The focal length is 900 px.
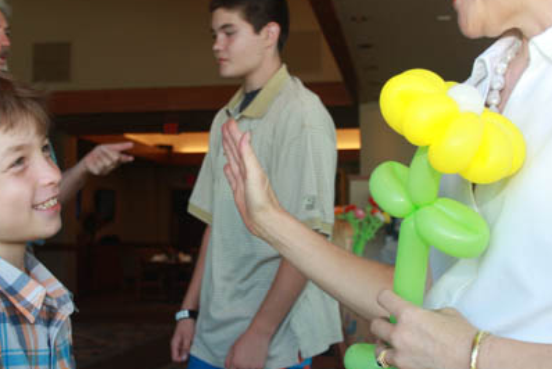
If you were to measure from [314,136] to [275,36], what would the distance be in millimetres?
314

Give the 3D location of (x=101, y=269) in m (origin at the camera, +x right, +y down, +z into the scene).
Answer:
(-3.04, 1.49, 15.77)

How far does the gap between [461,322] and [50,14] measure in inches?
497

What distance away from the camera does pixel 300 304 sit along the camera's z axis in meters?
2.16

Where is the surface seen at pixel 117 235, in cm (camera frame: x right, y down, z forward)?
(-331, 106, 1882)

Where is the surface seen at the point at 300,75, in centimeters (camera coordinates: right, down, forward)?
(32, -145, 1201)

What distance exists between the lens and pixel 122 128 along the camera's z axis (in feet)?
41.7

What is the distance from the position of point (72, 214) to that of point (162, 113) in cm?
288

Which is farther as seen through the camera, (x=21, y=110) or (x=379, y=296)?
(x=21, y=110)

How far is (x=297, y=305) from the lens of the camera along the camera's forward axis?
2.16m

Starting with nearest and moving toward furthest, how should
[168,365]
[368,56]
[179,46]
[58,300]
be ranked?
[58,300], [168,365], [368,56], [179,46]

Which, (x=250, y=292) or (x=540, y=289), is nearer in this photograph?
(x=540, y=289)

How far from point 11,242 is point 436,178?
0.61 metres

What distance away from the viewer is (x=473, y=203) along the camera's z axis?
1033 millimetres

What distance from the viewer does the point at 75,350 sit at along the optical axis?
27.2ft

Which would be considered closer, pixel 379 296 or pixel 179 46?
pixel 379 296

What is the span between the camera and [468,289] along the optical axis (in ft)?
3.22

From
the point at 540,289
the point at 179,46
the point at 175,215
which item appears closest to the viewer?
the point at 540,289

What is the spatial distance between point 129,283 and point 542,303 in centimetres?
1631

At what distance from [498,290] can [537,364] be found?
10 centimetres

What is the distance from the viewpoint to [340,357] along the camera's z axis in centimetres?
357

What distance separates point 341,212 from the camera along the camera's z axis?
5.61 meters

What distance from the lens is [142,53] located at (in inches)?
492
